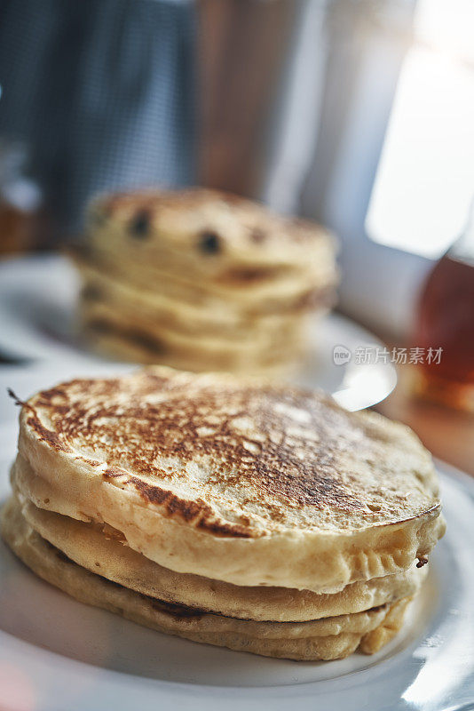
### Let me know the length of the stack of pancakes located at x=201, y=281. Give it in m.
0.113

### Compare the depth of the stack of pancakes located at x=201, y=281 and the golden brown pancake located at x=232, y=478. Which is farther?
stack of pancakes

